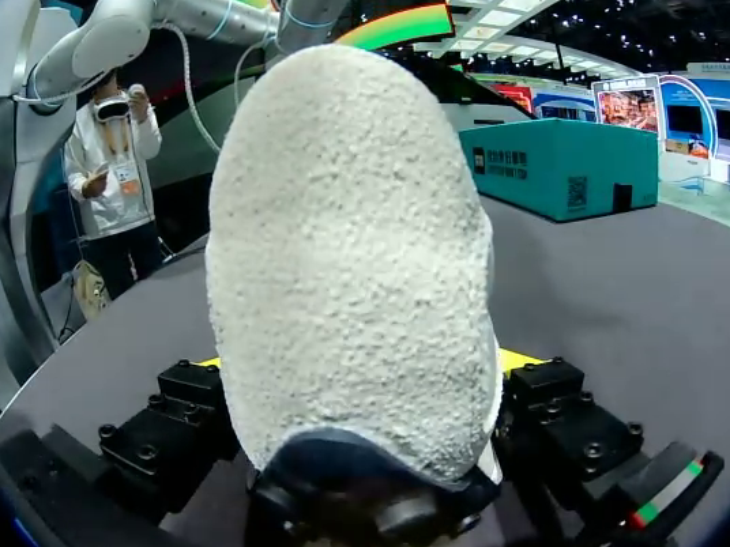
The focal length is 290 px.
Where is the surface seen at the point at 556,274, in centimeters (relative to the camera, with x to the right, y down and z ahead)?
(16.3, 0.4, 20.9)

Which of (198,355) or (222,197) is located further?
(198,355)

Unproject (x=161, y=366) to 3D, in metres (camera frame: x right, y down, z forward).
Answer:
(-0.148, 0.072, 0.165)

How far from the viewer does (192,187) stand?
222.4cm

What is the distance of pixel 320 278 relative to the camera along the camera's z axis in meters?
0.051

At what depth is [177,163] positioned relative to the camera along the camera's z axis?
222.1cm

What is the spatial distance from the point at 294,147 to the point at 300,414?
0.052 metres

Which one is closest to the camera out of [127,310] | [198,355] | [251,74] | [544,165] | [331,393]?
[331,393]

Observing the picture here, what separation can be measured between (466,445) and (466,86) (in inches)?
116.43

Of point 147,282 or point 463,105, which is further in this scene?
point 463,105

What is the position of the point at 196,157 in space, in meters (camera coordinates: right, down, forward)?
(-1.611, -1.061, 2.243)

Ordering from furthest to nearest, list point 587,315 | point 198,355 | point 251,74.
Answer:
point 251,74
point 198,355
point 587,315

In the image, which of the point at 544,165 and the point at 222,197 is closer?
the point at 222,197

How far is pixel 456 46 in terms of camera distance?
4.595m

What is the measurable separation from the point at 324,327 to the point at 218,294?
0.087ft

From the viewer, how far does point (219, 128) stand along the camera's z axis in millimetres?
2187

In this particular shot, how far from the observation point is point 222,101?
2.105 metres

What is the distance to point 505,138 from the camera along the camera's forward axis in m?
0.403

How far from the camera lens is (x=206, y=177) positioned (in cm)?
224.3

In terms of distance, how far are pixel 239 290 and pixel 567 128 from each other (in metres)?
0.400

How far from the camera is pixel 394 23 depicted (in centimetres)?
425.6

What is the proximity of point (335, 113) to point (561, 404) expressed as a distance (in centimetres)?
9.2

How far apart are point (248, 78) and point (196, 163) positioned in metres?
0.947
